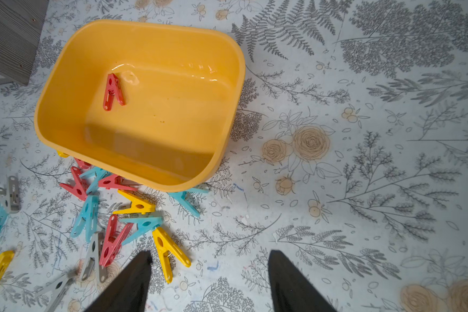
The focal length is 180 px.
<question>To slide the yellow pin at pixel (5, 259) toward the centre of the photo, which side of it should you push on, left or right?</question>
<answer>Left</answer>
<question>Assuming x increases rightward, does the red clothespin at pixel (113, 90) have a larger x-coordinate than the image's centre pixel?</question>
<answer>No</answer>
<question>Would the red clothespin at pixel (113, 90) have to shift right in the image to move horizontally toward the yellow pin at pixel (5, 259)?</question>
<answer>No</answer>
